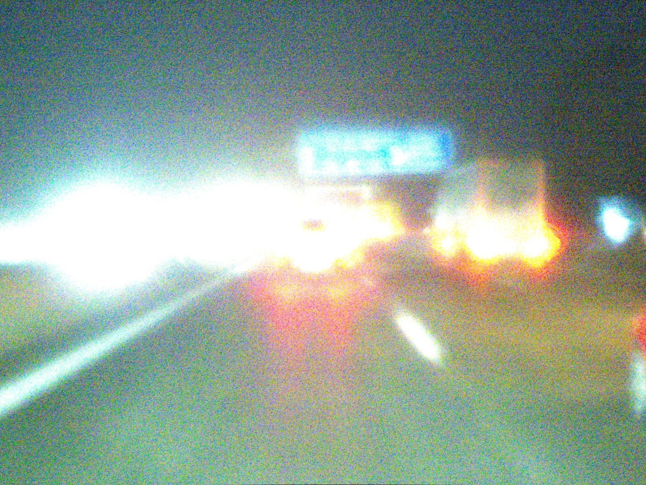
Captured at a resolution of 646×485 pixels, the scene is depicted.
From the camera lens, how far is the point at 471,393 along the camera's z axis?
496 inches

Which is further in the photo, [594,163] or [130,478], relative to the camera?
[594,163]

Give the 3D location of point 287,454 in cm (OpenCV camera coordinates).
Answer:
(-23, 137, 902)

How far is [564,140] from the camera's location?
50.9m

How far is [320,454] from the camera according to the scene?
9.00m

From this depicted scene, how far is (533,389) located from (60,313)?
8.09 meters

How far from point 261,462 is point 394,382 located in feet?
14.5

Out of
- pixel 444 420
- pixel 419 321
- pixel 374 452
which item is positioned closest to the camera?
pixel 374 452

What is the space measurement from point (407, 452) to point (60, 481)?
94.6 inches

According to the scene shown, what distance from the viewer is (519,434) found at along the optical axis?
396 inches

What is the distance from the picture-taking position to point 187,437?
9881 millimetres

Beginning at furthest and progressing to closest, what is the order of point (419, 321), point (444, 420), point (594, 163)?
point (594, 163) > point (419, 321) > point (444, 420)

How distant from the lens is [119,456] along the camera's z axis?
29.3 feet

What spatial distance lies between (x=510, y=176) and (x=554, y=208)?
2.03 metres

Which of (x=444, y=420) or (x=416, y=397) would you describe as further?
(x=416, y=397)

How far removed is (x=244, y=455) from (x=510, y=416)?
2.80 m

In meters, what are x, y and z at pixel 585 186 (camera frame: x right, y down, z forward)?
(9.63, -2.04, 50.77)

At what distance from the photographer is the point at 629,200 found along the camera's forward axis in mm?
60783

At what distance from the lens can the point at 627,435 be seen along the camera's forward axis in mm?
10010

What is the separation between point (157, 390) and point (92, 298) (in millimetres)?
9054

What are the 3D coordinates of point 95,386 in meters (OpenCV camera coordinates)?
(-2.08, 1.31, 12.66)

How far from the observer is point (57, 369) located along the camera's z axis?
13.7 m

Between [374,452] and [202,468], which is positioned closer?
[202,468]
